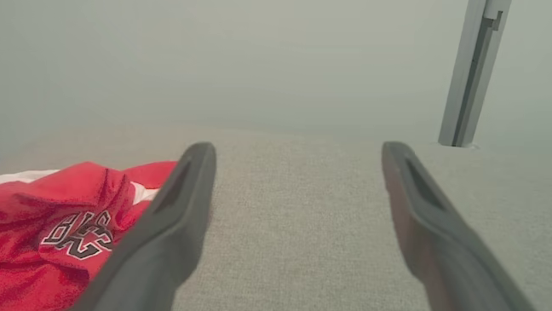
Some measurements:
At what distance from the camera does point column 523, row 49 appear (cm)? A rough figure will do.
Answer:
71 cm
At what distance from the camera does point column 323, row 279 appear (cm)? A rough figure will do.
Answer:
29 cm
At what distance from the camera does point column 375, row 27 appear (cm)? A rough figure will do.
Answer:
72 cm
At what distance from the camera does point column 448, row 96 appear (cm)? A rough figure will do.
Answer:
76 cm
